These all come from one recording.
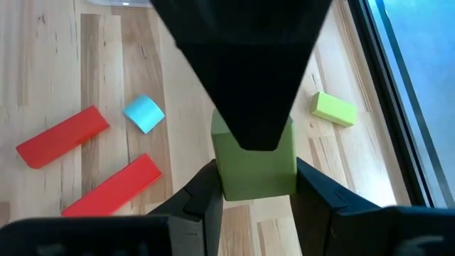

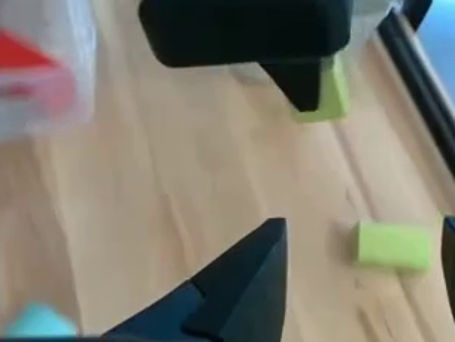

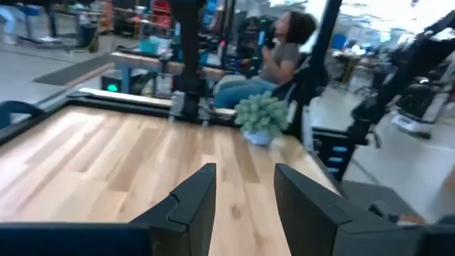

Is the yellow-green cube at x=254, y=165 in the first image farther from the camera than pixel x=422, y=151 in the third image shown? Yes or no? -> No
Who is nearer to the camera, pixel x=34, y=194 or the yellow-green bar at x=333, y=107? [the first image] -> Pixel x=34, y=194
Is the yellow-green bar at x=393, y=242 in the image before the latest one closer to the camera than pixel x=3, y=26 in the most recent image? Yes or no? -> Yes
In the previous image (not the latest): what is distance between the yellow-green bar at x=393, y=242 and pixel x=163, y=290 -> 174 millimetres
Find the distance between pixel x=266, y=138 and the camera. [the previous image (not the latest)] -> 414 millimetres
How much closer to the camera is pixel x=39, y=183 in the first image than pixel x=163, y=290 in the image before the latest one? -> 128 millimetres
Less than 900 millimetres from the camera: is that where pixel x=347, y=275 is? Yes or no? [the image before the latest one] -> Yes
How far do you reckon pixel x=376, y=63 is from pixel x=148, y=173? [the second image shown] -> 252 millimetres
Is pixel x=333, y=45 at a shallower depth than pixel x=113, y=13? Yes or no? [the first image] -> No
